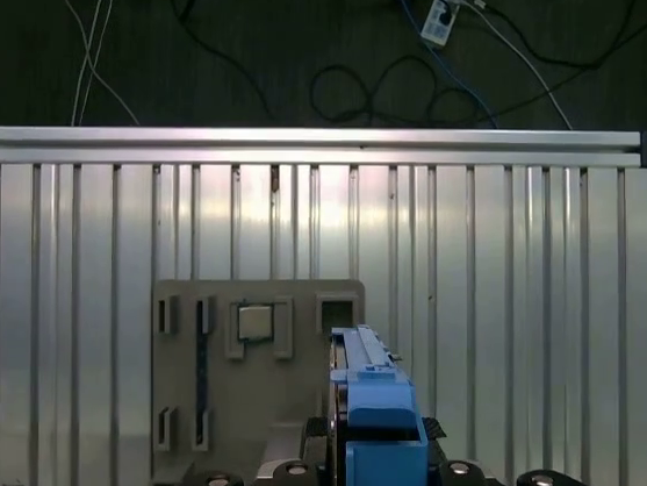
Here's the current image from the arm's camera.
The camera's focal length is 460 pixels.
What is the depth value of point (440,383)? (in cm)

45.8 centimetres.

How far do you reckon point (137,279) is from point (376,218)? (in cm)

24.9 centimetres.

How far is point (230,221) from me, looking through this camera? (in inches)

18.5 inches.

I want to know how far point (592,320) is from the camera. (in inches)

18.1 inches.

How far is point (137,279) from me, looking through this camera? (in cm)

46.6 centimetres.

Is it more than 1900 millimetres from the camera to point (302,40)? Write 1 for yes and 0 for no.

0

